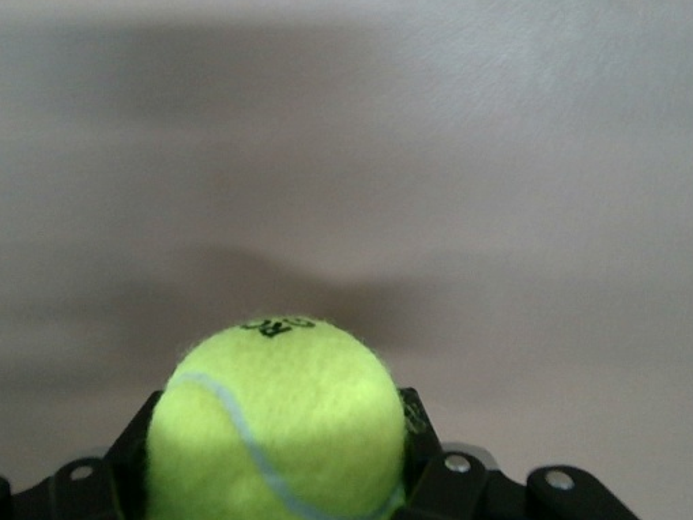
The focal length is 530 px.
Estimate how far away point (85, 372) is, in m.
0.21
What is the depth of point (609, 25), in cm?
17.0
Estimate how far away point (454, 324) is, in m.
0.20
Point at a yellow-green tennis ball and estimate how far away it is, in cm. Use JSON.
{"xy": [275, 440], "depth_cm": 10.9}
